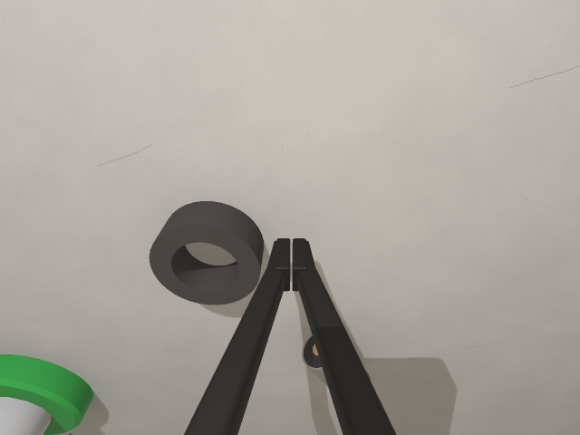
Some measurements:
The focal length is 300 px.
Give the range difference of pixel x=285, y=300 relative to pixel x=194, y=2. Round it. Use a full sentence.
From the viewpoint, pixel x=285, y=300 is farther than pixel x=194, y=2 by approximately 0.08 meters.
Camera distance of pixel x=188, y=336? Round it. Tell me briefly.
The distance between the lens and pixel x=188, y=336 is 0.20 meters.
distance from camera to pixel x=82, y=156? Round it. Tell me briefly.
The photo places pixel x=82, y=156 at a depth of 0.13 meters.
